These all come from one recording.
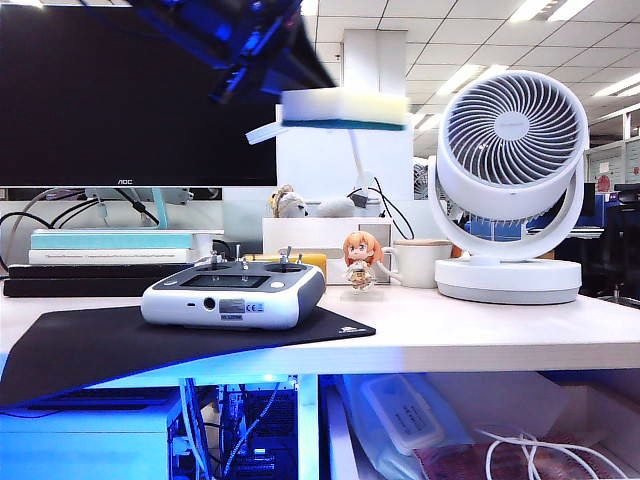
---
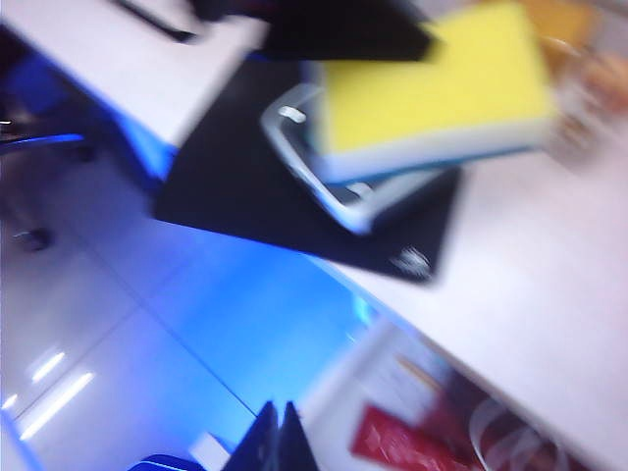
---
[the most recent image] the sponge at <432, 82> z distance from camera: 8.0 inches
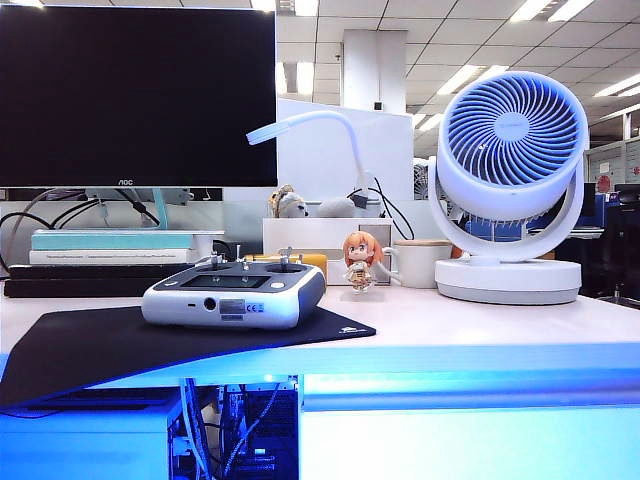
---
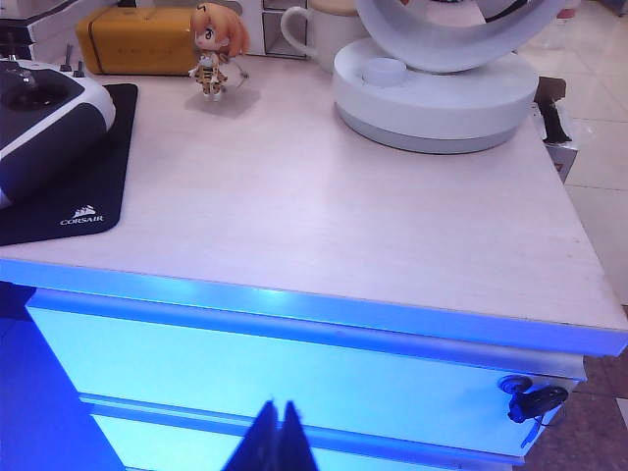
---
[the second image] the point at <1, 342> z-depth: 48.3 inches
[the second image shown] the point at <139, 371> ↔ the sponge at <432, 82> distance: 45.4 inches
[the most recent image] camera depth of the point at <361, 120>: 17.0 inches
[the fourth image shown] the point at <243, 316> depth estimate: 12.9 inches
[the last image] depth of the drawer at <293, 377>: 14.2 inches
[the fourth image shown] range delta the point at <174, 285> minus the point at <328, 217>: -1.9 inches
